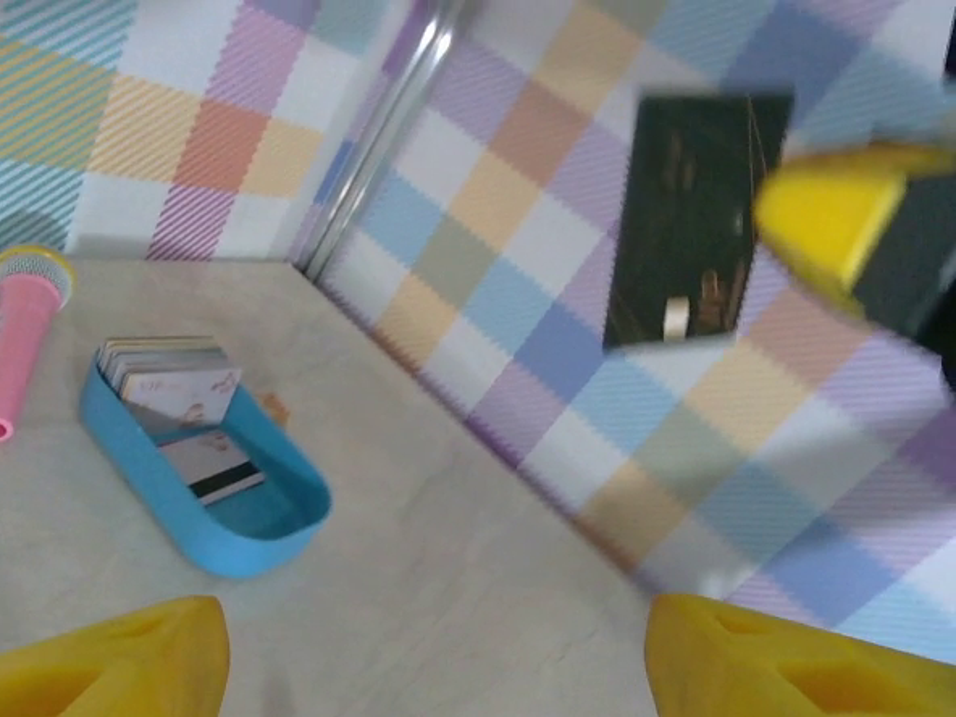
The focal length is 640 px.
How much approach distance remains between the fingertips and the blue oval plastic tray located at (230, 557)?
22.3 cm
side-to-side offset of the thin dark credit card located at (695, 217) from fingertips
right: 8.5 cm
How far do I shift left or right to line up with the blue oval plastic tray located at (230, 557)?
left: 11.8 cm
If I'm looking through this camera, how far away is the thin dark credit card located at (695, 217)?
20.3 cm
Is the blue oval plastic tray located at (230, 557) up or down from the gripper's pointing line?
down
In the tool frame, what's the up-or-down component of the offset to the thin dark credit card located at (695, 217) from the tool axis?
up: 3.3 cm
